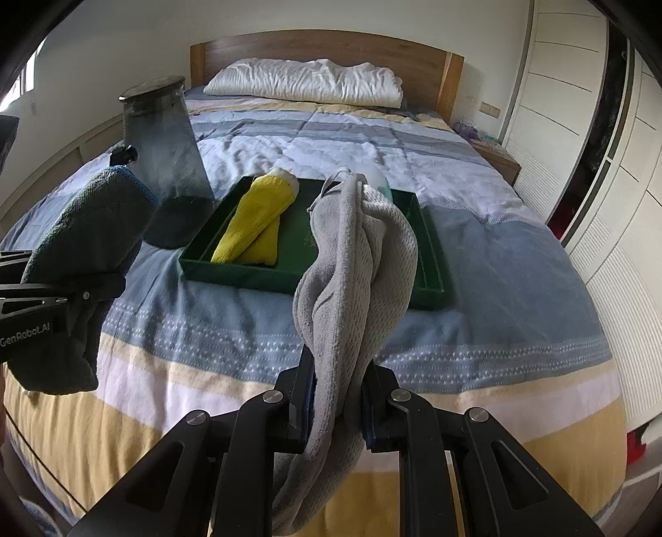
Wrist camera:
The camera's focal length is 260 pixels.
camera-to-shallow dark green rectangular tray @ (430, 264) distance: 33.2 centimeters
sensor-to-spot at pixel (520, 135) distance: 118.5 centimeters
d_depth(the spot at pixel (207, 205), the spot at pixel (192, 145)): 10.3 centimeters
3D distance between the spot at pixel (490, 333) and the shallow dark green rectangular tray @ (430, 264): 12.5 centimeters
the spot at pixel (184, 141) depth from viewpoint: 26.0 centimeters
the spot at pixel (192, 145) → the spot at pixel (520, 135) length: 191.8 centimeters
